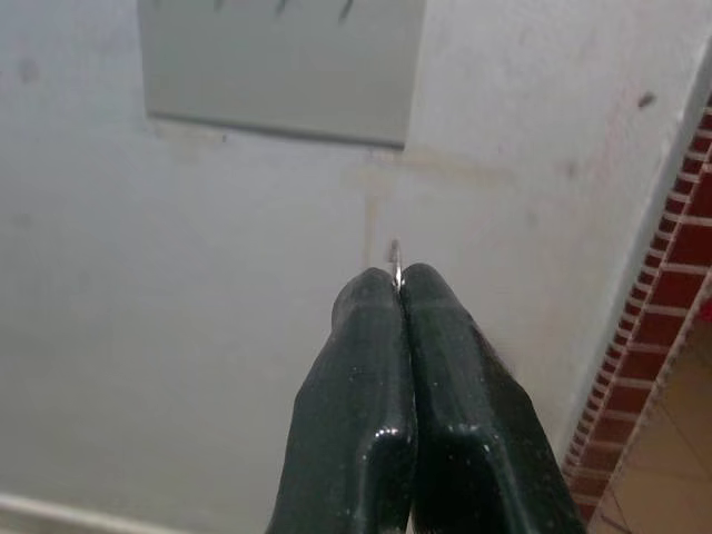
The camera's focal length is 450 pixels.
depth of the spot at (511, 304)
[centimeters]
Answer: Roughly 54.7 cm
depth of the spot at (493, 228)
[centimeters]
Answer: Roughly 51.5 cm
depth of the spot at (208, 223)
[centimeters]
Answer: Roughly 57.2 cm
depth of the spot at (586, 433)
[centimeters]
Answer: Roughly 58.1 cm
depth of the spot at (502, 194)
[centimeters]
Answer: Roughly 49.9 cm
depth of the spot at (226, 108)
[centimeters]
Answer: Roughly 51.0 cm
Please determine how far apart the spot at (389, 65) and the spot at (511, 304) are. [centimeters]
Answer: Roughly 30.9 cm
